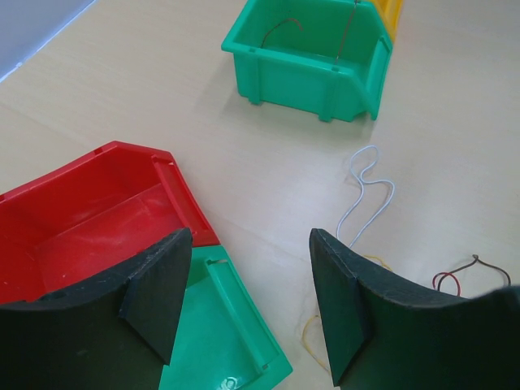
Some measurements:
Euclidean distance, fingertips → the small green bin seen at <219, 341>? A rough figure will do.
approx. 17 centimeters

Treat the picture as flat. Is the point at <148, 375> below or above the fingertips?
below

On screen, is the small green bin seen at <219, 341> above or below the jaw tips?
below

